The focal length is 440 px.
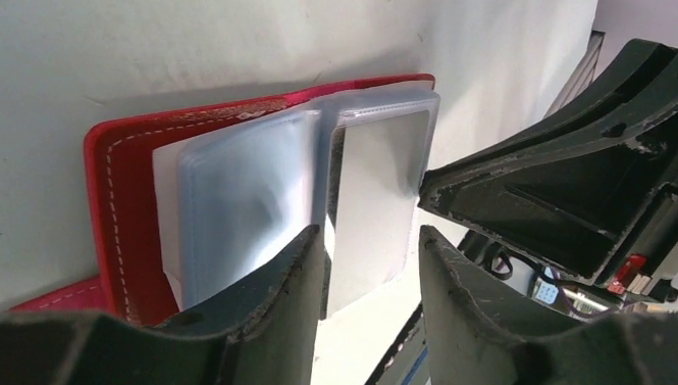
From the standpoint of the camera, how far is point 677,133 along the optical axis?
15.8cm

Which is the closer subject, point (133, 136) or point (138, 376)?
point (138, 376)

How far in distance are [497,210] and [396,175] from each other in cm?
4.9

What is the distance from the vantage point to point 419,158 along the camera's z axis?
0.19 meters

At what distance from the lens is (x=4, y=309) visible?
103 millimetres

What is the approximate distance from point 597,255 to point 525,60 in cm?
21.1

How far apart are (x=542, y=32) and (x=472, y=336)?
1.158ft

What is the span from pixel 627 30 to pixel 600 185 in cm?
49.6

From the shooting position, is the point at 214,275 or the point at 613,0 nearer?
the point at 214,275

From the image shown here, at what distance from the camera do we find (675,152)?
6.20 inches

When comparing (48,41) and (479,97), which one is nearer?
(48,41)

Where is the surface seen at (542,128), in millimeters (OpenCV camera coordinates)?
(90, -28, 186)

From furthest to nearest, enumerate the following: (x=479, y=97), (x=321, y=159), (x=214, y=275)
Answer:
(x=479, y=97) > (x=321, y=159) > (x=214, y=275)

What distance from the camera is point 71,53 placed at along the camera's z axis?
0.09 meters

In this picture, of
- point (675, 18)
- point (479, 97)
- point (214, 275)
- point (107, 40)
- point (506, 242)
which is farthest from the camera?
point (675, 18)

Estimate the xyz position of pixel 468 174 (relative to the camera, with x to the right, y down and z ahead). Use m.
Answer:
(0.056, -0.008, 0.184)

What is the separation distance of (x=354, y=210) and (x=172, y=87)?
0.08 m

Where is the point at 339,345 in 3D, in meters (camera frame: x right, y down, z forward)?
(0.001, 0.086, 0.248)

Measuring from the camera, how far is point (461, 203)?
0.620 ft

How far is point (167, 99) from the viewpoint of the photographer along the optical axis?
115 mm

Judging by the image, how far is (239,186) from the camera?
12.3 cm

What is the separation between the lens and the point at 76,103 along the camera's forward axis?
0.323 feet

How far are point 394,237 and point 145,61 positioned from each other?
0.422 feet
